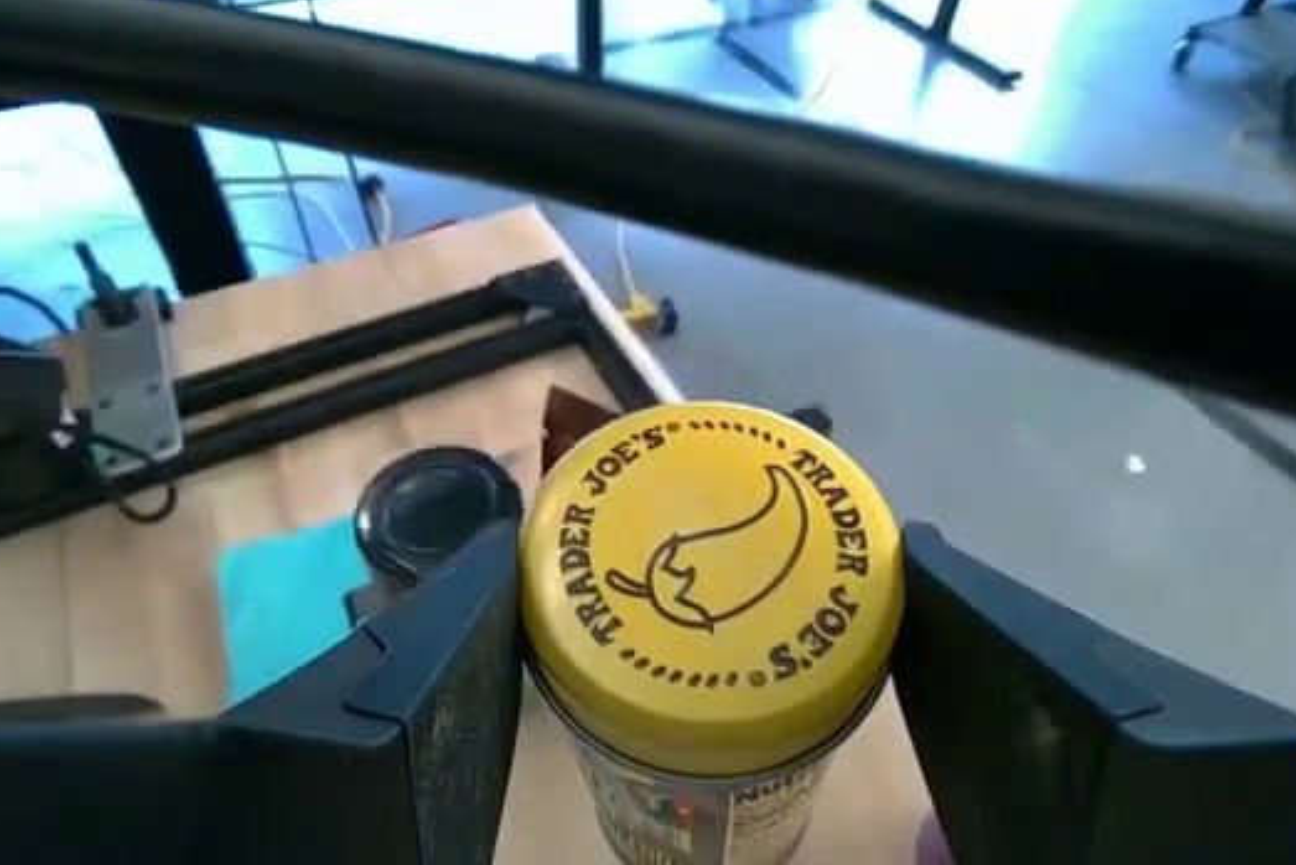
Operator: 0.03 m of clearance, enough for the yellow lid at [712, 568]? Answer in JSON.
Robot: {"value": false}
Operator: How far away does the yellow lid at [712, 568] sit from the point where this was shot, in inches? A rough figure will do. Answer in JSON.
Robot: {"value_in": 4}
